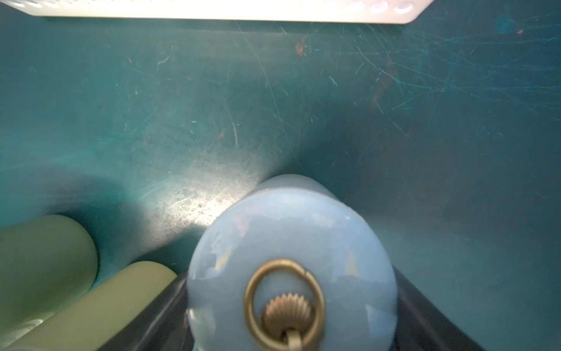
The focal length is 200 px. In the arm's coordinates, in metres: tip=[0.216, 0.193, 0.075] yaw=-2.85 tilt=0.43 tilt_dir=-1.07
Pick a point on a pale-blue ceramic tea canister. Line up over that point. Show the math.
Pale-blue ceramic tea canister: at (288, 237)
Where the gripper would land: (281, 280)
Offset right in the image ≈ 0.005 m
Offset up in the image ≈ 0.029 m
Image right, in the arm's axes = (cos(yaw), sin(yaw)) = (cos(-2.85), sin(-2.85)) = (-0.958, -0.287)
Image up, in the arm's axes = (-sin(yaw), cos(yaw)) = (0.287, -0.958)
Move = offset right * image right + offset up * image up = 0.005 * (-0.958, -0.287) + 0.029 * (0.287, -0.958) = (0.004, -0.029) m
Goal = tip + move = (0.216, 0.193) + (0.004, -0.029) = (0.220, 0.164) m
Length of the move = sqrt(0.004^2 + (-0.029)^2) = 0.029 m
Lined up before moving (within 0.02 m)? 0.029 >= 0.02, so no
